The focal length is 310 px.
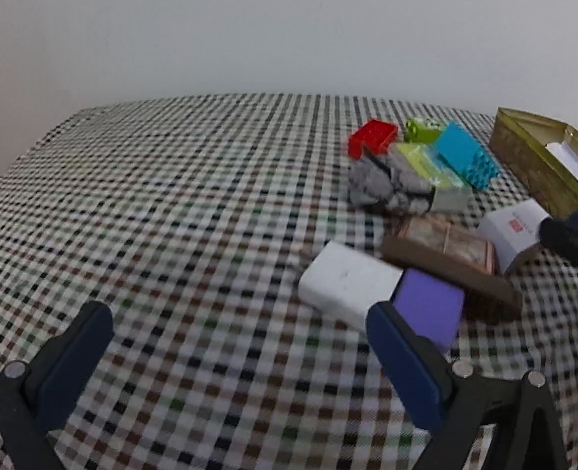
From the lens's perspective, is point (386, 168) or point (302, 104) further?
point (302, 104)

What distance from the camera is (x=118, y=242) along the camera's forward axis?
20.4 centimetres

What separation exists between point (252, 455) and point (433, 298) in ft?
0.38

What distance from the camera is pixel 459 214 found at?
8.96 inches

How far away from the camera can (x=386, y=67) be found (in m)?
0.40

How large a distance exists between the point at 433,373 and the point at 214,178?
9.24 inches

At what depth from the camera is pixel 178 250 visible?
0.654 feet

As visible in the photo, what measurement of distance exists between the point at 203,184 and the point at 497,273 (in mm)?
246

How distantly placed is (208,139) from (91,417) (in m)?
0.29

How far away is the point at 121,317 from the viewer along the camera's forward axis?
15.9 cm

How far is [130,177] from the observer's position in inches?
10.46

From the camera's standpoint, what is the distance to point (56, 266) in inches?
7.19

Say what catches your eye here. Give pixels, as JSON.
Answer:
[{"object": "small white box", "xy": [513, 231]}]

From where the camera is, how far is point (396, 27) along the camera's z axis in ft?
1.16

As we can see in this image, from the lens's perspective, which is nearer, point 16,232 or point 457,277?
point 457,277

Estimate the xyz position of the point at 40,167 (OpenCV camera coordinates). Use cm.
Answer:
(-31.4, -8.2, 29.3)

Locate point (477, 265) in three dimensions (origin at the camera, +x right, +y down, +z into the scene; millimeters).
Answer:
(115, 20, 161)
